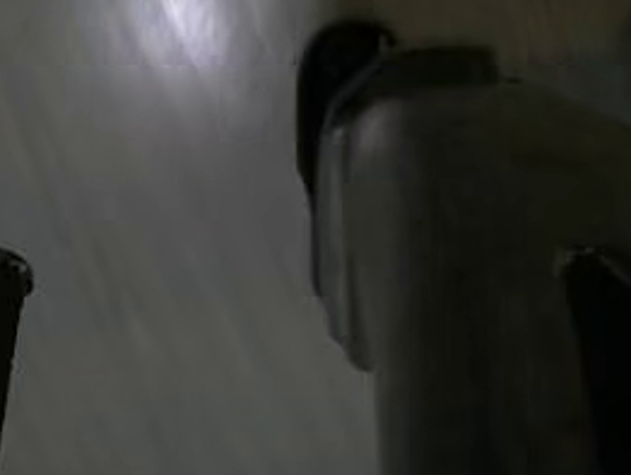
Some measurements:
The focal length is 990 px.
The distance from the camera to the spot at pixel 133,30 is 23.4in.
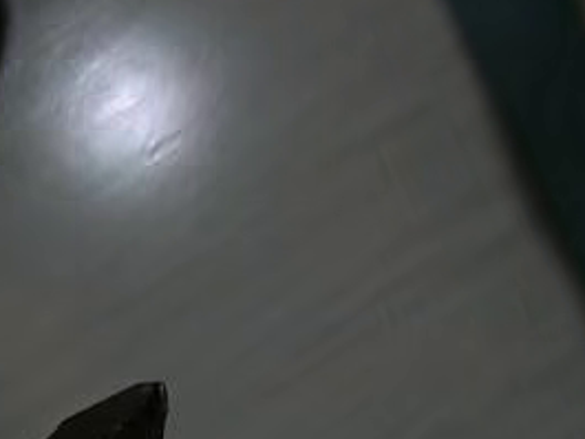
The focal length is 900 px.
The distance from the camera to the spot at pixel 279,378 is 26.7in.
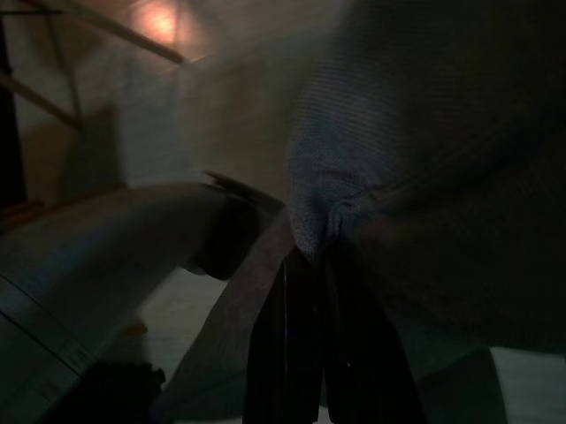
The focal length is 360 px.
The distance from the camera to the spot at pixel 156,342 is 34.6in.
